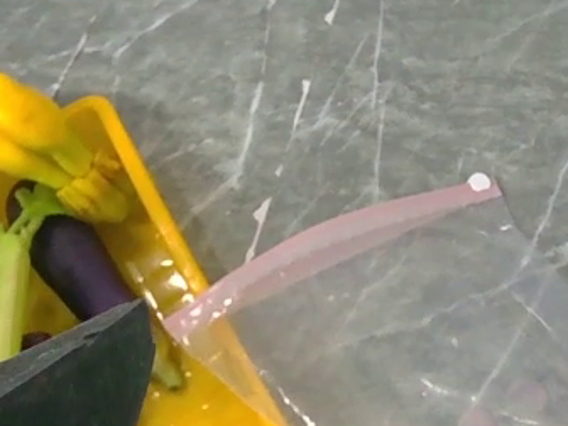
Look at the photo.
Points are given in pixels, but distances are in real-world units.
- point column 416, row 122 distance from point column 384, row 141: 3 centimeters
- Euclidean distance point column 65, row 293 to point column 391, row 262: 23 centimeters
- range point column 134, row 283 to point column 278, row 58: 23 centimeters
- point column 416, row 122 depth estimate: 58 centimeters
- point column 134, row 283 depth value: 56 centimeters
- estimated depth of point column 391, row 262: 53 centimeters
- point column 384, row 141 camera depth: 58 centimeters
